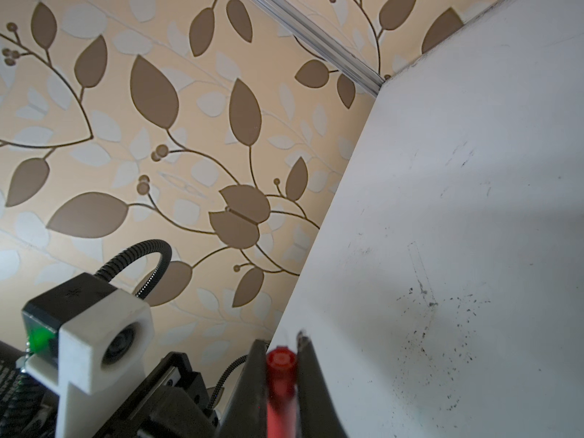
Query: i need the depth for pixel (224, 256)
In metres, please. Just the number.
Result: 0.612
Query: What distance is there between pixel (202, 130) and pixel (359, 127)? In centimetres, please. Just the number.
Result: 43.5
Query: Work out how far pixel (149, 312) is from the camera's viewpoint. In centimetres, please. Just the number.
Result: 12.5
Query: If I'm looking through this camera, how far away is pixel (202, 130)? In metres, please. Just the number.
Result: 0.577
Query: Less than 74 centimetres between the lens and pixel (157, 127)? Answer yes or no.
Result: yes
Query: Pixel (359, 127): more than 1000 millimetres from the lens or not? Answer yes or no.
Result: no
